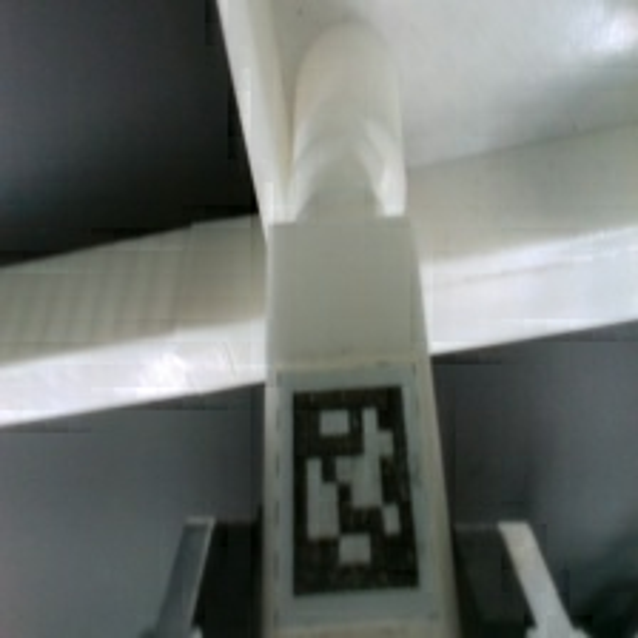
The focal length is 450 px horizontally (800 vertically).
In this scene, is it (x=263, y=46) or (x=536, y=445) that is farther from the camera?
(x=536, y=445)

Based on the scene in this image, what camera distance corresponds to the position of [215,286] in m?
0.16

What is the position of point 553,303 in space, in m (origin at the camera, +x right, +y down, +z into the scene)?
(0.076, -0.002, 0.148)

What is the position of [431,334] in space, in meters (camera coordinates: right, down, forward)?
(0.037, 0.004, 0.156)

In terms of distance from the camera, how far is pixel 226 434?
24.2 cm

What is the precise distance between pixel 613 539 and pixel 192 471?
0.28 metres

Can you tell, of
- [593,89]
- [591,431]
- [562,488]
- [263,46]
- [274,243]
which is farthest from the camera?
[562,488]

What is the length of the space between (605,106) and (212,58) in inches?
4.98

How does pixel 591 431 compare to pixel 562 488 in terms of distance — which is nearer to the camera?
pixel 591 431

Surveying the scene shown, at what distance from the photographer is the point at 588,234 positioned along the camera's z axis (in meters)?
0.14

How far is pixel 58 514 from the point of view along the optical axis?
28.5cm

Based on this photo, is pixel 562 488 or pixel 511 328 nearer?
pixel 511 328

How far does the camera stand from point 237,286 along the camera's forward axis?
16.0 centimetres

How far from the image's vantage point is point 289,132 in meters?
0.14

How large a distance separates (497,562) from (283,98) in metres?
0.10

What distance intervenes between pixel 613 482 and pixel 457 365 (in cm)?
12.8

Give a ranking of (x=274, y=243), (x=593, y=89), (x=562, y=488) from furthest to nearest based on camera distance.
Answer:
(x=562, y=488) → (x=593, y=89) → (x=274, y=243)

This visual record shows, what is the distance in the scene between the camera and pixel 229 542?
0.08 meters

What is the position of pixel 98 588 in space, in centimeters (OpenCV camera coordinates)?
(-16.9, 11.6, 34.0)

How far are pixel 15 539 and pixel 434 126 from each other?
312 mm

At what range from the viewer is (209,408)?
0.23 meters

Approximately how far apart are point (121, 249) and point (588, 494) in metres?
0.27

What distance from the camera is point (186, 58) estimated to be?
0.464ft
